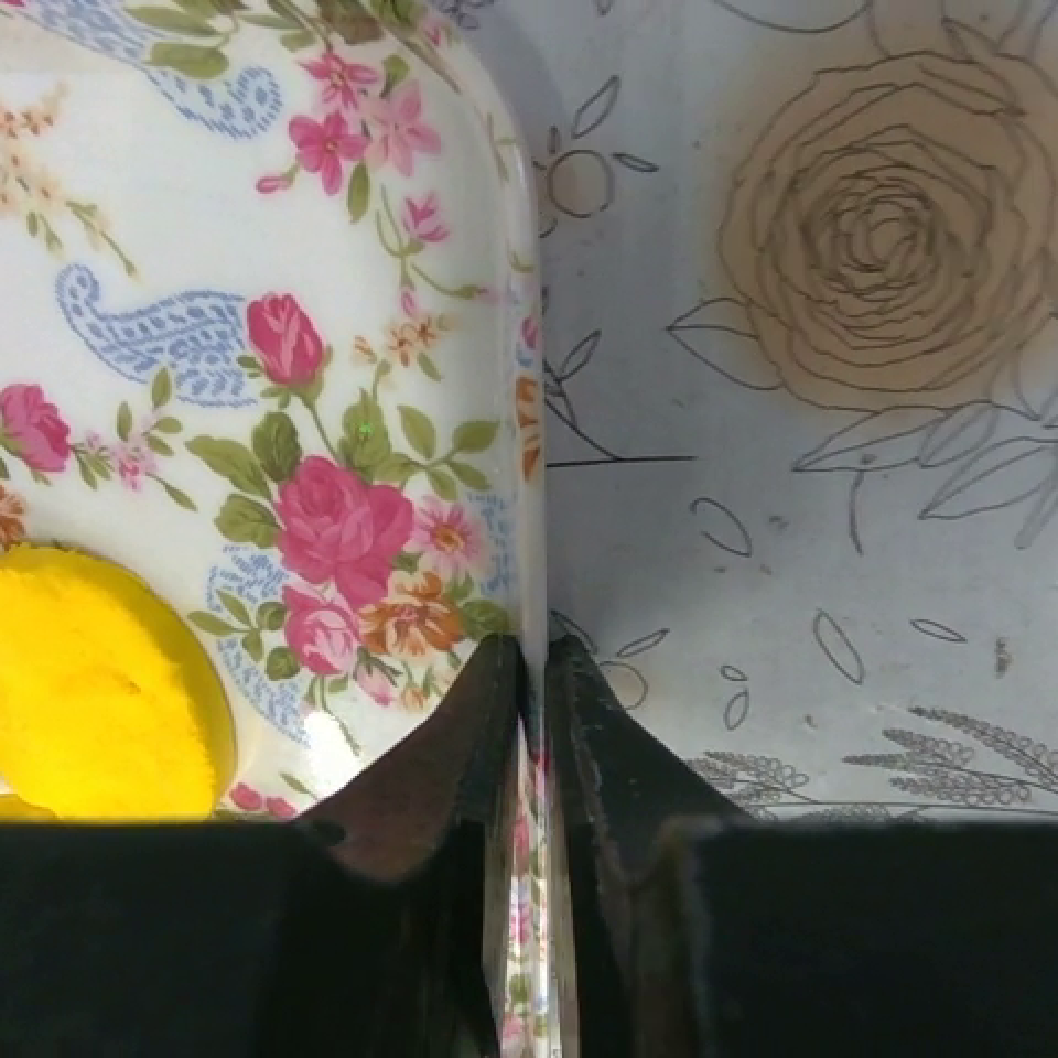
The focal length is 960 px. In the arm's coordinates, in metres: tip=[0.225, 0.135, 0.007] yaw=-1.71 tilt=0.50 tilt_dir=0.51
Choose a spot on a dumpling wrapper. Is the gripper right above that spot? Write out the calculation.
Dumpling wrapper: at (91, 684)
Where the gripper would land: (533, 656)
Offset right in the image ≈ -0.080 m
Offset up in the image ≈ -0.015 m
Image right, in the arm's axes = (cos(yaw), sin(yaw)) = (cos(-1.71), sin(-1.71)) = (-0.139, -0.990)
Image up, in the arm's axes = (-sin(yaw), cos(yaw)) = (0.990, -0.139)
Move = offset right * image right + offset up * image up = -0.080 * (-0.139, -0.990) + (-0.015) * (0.990, -0.139) = (-0.004, 0.081) m
Target = tip + move = (0.225, 0.135) + (-0.004, 0.081) = (0.221, 0.216) m
Distance to move = sqrt((-0.004)^2 + 0.081^2) = 0.081 m
Lined up (within 0.02 m)? 0.081 >= 0.02, so no
